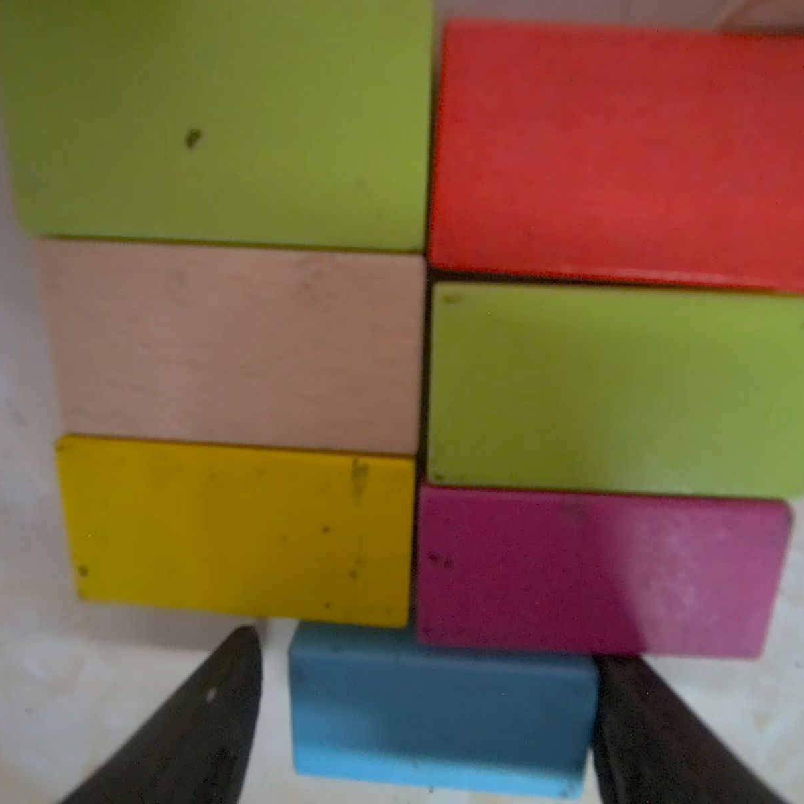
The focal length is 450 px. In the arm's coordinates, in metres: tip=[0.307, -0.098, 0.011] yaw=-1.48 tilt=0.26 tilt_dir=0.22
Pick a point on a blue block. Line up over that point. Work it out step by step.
Blue block: at (436, 710)
Where the gripper would land: (419, 653)
Offset right in the image ≈ 0.004 m
Offset up in the image ≈ -0.001 m
Image right, in the arm's axes = (cos(yaw), sin(yaw)) = (cos(-1.48), sin(-1.48)) = (0.091, -0.996)
Image up, in the arm's axes = (-sin(yaw), cos(yaw)) = (0.996, 0.091)
Move = offset right · image right + offset up · image up = 0.004 · (0.091, -0.996) + (-0.001) · (0.996, 0.091) = (-0.001, -0.004) m
Goal = tip + move = (0.307, -0.098) + (-0.001, -0.004) = (0.306, -0.102) m
Distance to move = √((-0.001)² + (-0.004)²) = 0.004 m
Lined up before the move (within 0.02 m)? 0.004 < 0.02, so yes
